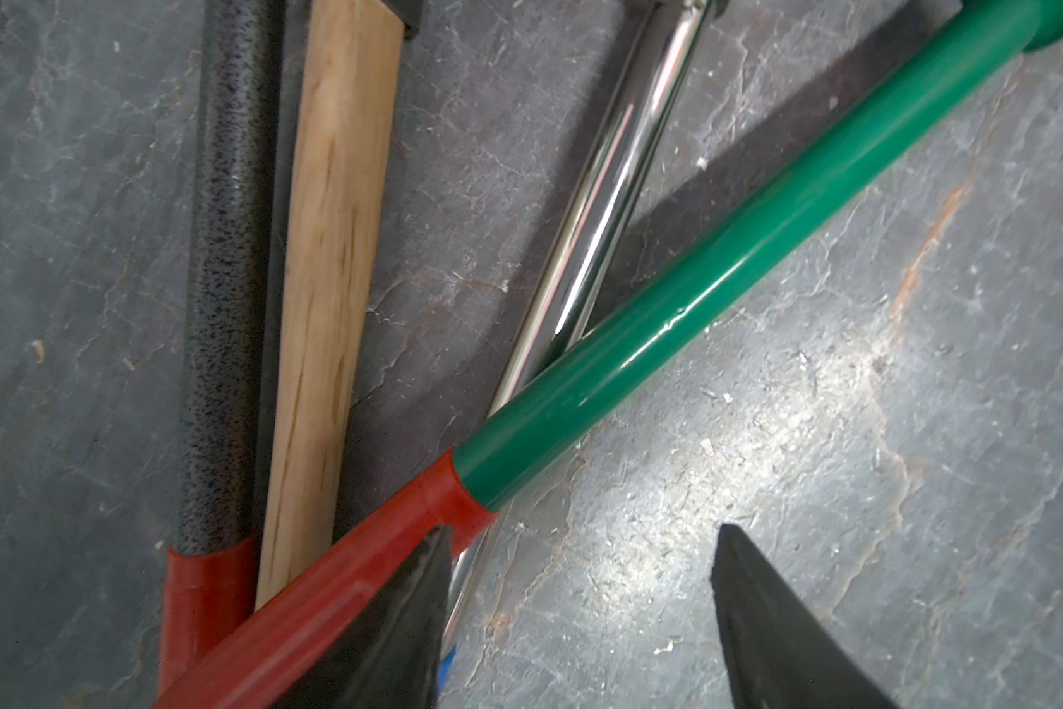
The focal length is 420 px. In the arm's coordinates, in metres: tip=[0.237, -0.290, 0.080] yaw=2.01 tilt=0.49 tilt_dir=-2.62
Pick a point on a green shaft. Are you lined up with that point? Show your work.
Green shaft: at (556, 410)
Spot straight below the gripper: (587, 462)
Error right in the image ≈ -0.007 m
Error up in the image ≈ 0.027 m
Image right, in the arm's axes = (cos(yaw), sin(yaw)) = (cos(2.01), sin(2.01)) = (-0.425, 0.905)
Image up, in the arm's axes = (-sin(yaw), cos(yaw)) = (-0.905, -0.425)
Move = error right · image right + error up · image up = -0.007 · (-0.425, 0.905) + 0.027 · (-0.905, -0.425) = (-0.021, -0.018) m
Goal = tip + move = (0.237, -0.290) + (-0.021, -0.018) = (0.216, -0.308) m
Length of the move = √((-0.021)² + (-0.018)²) = 0.028 m
Lined up (within 0.02 m)? 0.028 ≥ 0.02, so no
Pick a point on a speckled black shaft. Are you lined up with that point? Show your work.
Speckled black shaft: at (227, 391)
Spot straight below the gripper: (587, 462)
Error right in the image ≈ -0.125 m
Error up in the image ≈ 0.029 m
Image right, in the arm's axes = (cos(yaw), sin(yaw)) = (cos(2.01), sin(2.01)) = (-0.425, 0.905)
Image up, in the arm's axes = (-sin(yaw), cos(yaw)) = (-0.905, -0.425)
Move = error right · image right + error up · image up = -0.125 · (-0.425, 0.905) + 0.029 · (-0.905, -0.425) = (0.027, -0.125) m
Goal = tip + move = (0.237, -0.290) + (0.027, -0.125) = (0.264, -0.415) m
Length of the move = √(0.027² + (-0.125)²) = 0.128 m
Lined up (within 0.02 m)? 0.128 ≥ 0.02, so no
